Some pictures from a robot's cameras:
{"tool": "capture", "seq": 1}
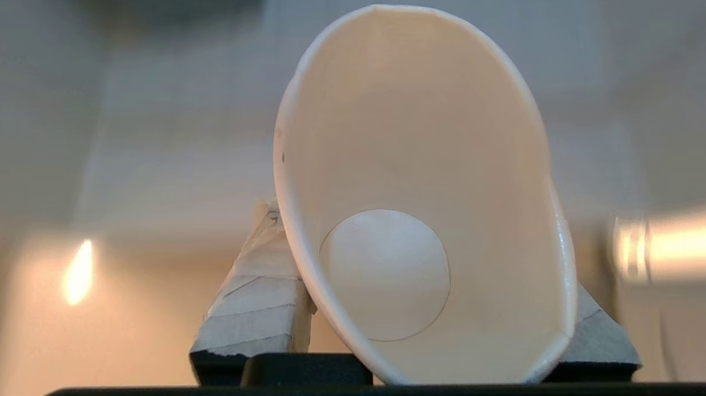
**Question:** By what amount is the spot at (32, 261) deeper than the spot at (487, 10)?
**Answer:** 3.6 centimetres.

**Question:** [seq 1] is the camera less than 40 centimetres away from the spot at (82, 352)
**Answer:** Yes.

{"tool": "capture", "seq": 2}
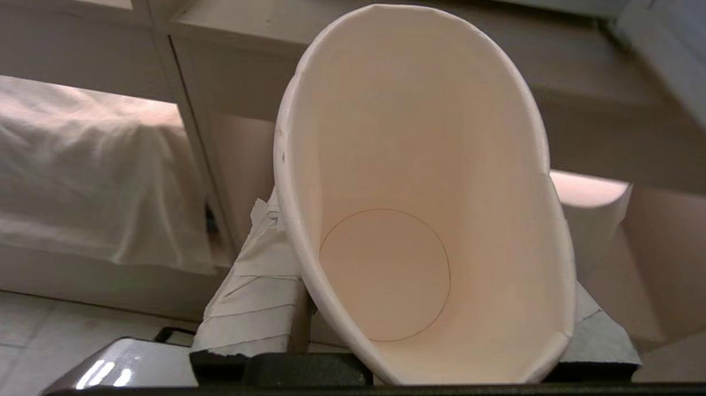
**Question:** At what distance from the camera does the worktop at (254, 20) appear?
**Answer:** 32.5 centimetres.

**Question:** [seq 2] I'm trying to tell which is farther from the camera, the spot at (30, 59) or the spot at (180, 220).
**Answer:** The spot at (180, 220).

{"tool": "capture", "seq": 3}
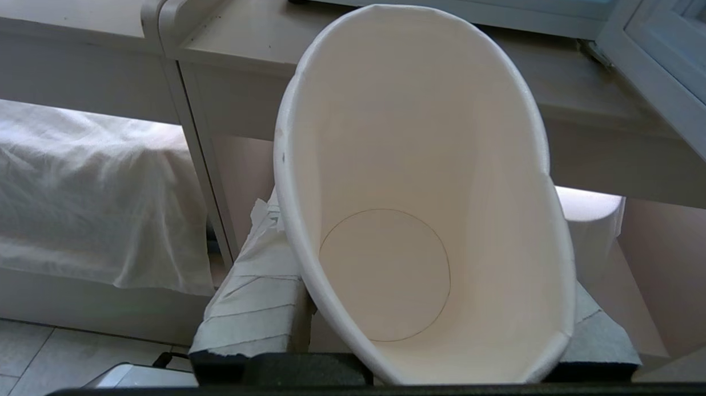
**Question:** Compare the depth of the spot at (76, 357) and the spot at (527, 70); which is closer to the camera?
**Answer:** The spot at (527, 70).

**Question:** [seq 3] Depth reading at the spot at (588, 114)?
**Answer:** 33.1 centimetres.

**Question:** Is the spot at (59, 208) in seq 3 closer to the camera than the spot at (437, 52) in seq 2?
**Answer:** No.

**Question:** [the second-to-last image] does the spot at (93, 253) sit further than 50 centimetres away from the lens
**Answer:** Yes.

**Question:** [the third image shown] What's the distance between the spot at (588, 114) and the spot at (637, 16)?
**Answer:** 9.7 centimetres.

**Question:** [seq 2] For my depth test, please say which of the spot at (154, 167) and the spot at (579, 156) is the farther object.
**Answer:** The spot at (154, 167).

